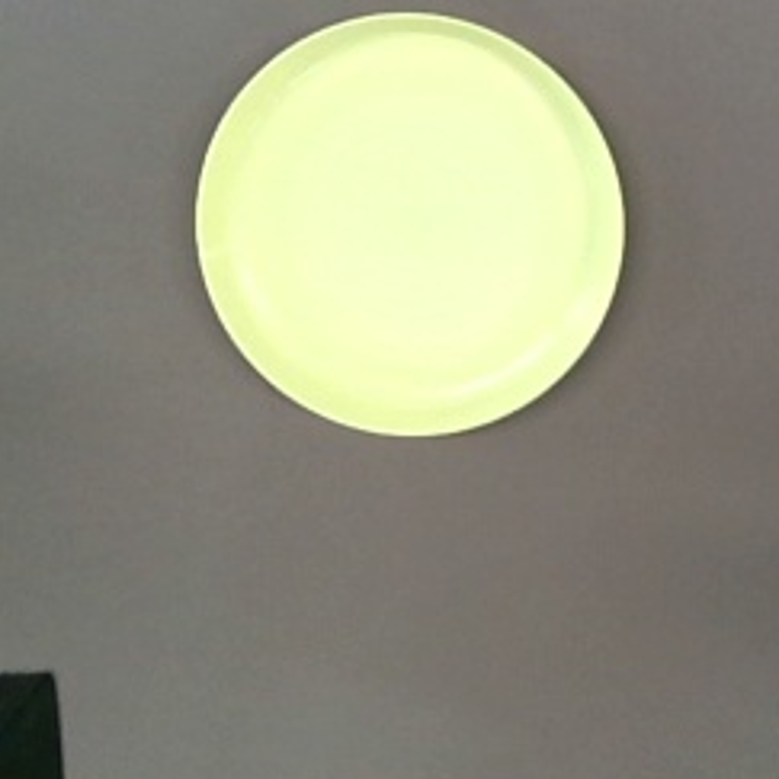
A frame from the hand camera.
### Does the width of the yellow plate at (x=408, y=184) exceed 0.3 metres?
no

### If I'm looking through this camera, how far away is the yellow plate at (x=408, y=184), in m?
about 0.547 metres

